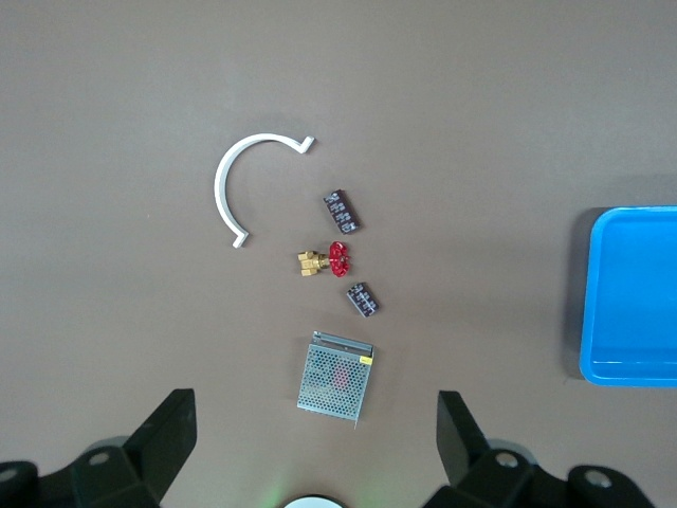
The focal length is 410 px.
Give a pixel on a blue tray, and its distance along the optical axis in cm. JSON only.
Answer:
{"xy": [635, 370], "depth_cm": 60.5}

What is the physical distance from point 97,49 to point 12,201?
28.5cm

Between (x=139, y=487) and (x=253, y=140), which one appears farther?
(x=253, y=140)

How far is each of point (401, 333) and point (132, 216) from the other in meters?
0.47

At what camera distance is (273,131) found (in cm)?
60.5

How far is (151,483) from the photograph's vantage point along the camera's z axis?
12.0cm

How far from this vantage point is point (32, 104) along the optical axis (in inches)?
24.75

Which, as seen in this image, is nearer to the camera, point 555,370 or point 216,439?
point 555,370

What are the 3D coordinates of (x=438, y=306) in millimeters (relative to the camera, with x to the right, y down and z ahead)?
(149, 74, 632)

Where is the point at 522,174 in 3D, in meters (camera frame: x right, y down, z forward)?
(0.258, -0.121, 0.586)

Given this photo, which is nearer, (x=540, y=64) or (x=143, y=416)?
(x=540, y=64)

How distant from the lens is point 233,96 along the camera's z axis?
0.60 metres

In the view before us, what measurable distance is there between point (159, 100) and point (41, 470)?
70.3 centimetres

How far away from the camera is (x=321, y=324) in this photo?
65.5cm

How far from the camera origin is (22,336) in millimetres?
705

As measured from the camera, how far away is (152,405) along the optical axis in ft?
2.33

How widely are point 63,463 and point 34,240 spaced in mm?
411

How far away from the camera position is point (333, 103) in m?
0.59
